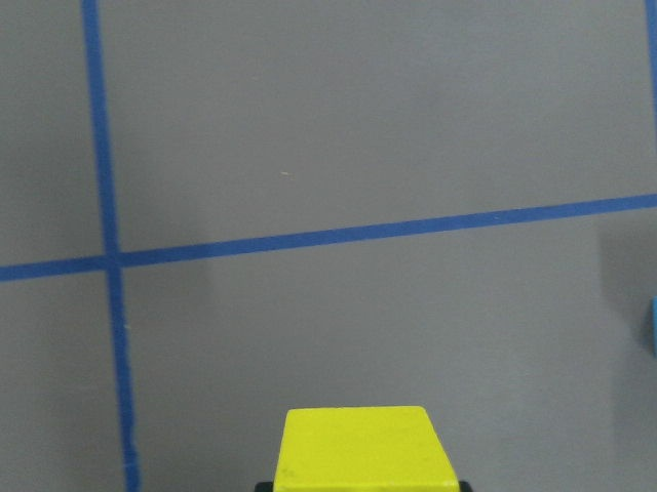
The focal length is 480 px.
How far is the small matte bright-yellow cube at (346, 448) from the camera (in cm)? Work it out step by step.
Real size: about 4.8 cm
Endpoints: (280, 448), (442, 448)
Apparent size = 442 - 280 = 162 px
Depth = focal length * real size / apparent size = 480 * 4.8 / 162 = 14.2 cm
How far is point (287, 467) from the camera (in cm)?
13.4
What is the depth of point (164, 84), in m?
0.310
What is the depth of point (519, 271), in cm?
34.7
